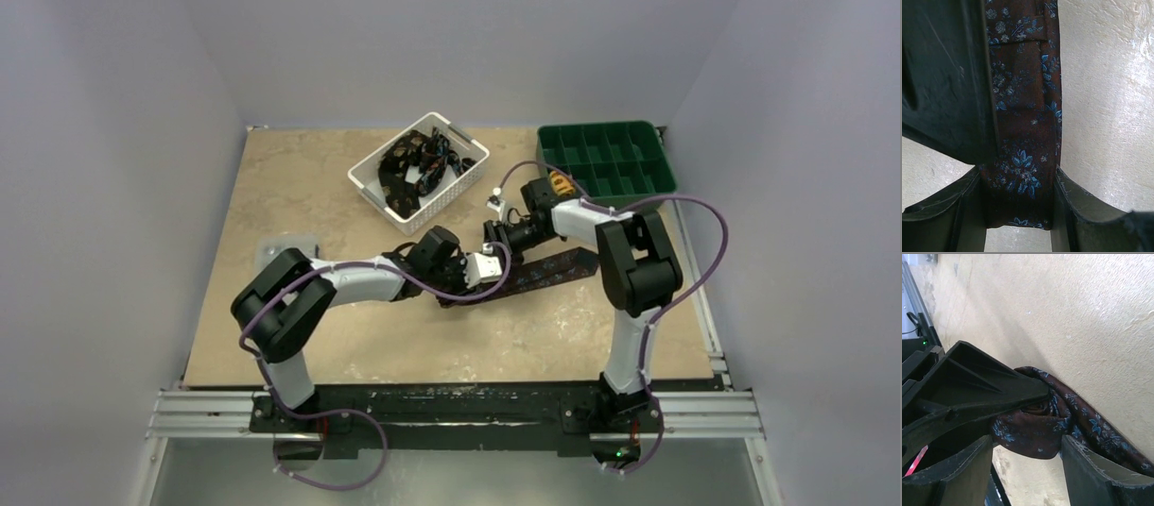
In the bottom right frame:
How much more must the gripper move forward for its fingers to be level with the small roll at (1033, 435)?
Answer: 0.5 inches
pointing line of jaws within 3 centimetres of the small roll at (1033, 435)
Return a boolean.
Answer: true
